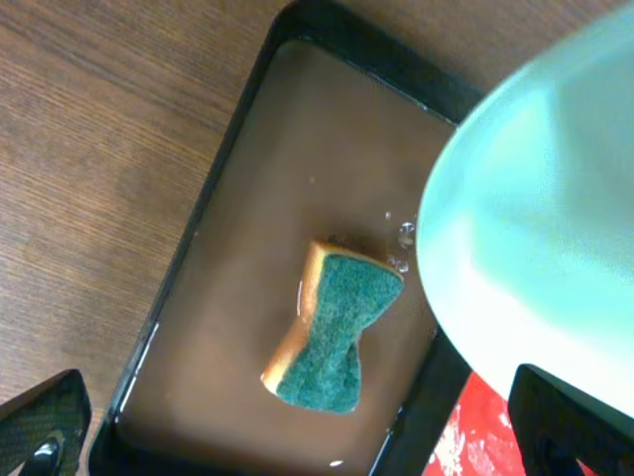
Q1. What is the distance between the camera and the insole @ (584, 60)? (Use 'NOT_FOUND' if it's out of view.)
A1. NOT_FOUND

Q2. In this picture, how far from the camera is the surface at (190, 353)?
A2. 0.250 metres from the camera.

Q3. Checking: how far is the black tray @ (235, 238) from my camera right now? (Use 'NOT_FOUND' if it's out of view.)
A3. 0.248 metres.

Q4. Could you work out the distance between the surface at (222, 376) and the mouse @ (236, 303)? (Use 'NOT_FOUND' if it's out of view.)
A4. NOT_FOUND

